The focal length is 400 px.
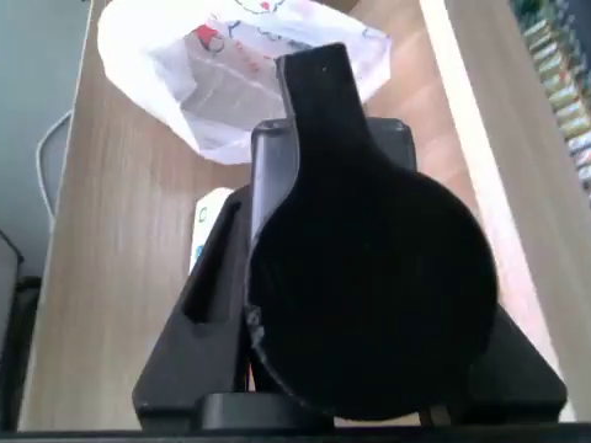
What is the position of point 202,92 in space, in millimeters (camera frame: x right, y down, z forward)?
(-125, -174, 539)

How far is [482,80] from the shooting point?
426 millimetres

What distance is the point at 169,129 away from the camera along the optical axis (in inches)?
19.52

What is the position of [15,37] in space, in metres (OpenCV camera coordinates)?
(-0.824, -0.543, 1.145)

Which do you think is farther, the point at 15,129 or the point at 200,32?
the point at 15,129

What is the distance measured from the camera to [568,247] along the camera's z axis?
0.402 metres

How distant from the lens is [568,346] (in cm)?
32.1

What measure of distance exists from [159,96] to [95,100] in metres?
0.080

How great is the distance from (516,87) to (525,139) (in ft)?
0.306

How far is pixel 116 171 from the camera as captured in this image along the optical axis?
43.4cm

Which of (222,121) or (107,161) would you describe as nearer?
(107,161)

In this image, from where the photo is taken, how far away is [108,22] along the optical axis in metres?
0.431

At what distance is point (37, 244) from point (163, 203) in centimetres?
74.4

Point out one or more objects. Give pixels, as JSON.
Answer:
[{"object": "scanner", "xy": [212, 222]}]

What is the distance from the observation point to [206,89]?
545mm

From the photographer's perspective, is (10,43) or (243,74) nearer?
(243,74)

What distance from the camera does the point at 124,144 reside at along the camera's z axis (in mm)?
452

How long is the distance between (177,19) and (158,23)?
0.026 m
